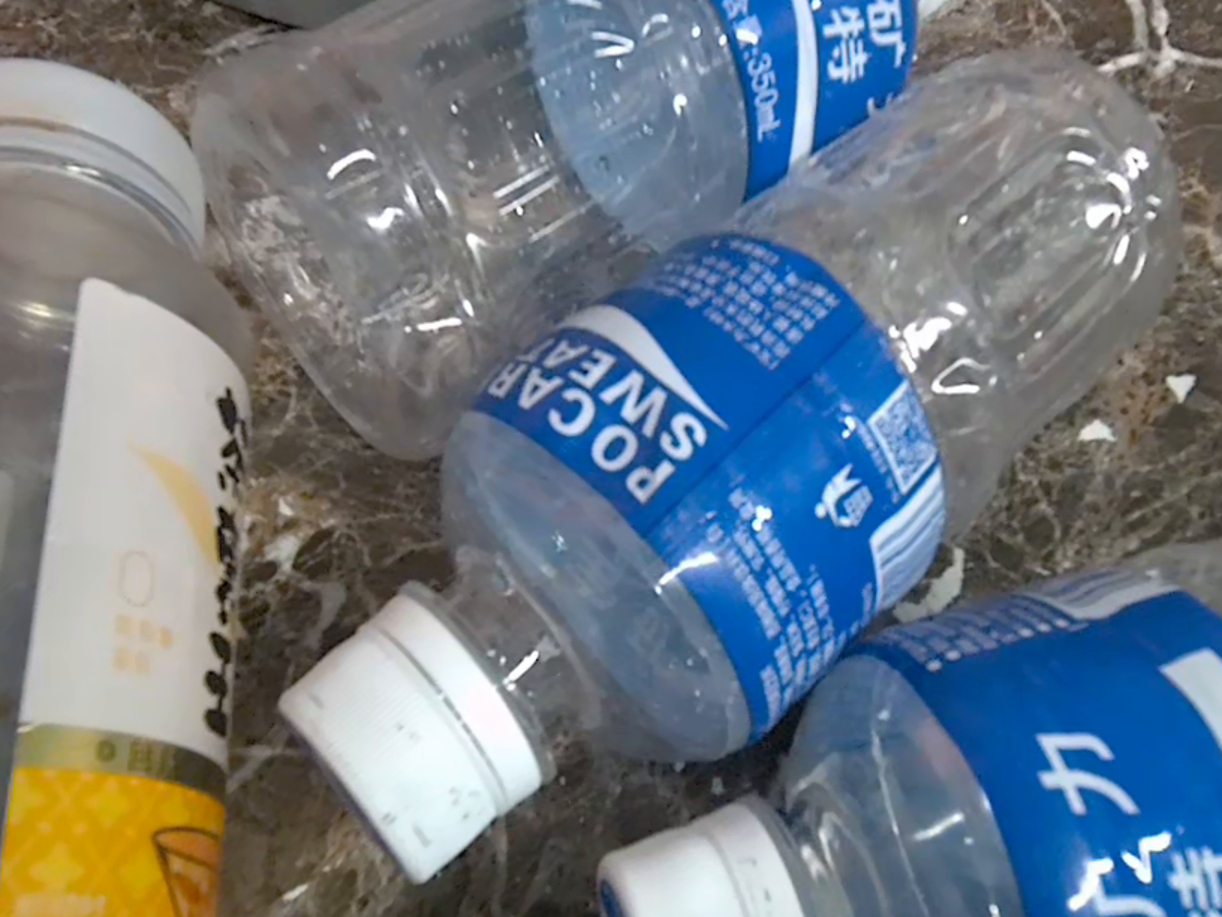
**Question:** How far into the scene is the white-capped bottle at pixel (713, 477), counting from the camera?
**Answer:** 12.7 centimetres

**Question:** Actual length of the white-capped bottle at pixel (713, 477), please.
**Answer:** 15.6 centimetres

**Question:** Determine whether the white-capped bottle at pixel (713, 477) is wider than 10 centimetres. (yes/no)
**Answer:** no

